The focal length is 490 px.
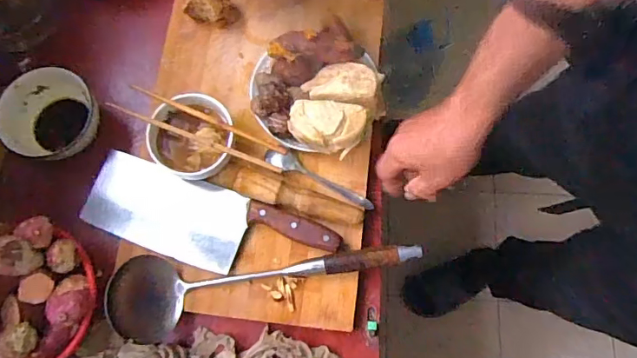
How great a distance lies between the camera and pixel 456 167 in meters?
0.45

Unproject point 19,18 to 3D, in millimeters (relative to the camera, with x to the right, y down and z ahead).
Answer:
(-410, -220, 669)

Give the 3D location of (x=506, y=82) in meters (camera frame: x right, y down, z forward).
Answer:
(0.154, -0.079, 0.398)

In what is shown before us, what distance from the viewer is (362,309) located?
1.985ft

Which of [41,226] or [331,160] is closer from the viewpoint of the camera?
[41,226]

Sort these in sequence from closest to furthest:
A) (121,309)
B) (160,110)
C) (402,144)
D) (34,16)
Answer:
(402,144)
(121,309)
(160,110)
(34,16)

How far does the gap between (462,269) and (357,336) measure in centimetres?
80.3

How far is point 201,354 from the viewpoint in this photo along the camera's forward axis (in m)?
0.60

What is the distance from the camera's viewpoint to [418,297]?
4.383 ft

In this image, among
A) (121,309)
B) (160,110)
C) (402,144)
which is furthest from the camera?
(160,110)

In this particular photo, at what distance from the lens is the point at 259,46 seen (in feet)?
2.26

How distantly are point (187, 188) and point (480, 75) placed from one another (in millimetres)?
396

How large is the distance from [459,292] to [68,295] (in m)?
1.04

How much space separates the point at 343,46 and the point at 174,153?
25.1 centimetres

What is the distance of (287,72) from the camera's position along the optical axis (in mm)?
627

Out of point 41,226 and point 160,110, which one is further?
point 160,110

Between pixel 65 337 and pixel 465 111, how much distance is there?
48.6 cm

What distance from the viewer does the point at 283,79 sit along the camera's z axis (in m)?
0.64

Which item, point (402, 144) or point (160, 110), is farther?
point (160, 110)

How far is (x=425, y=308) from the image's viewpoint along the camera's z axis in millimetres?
1336

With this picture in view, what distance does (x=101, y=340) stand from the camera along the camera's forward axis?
635 mm

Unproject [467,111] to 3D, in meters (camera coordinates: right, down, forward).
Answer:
(0.129, -0.058, 0.420)

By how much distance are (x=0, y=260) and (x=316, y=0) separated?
512 millimetres
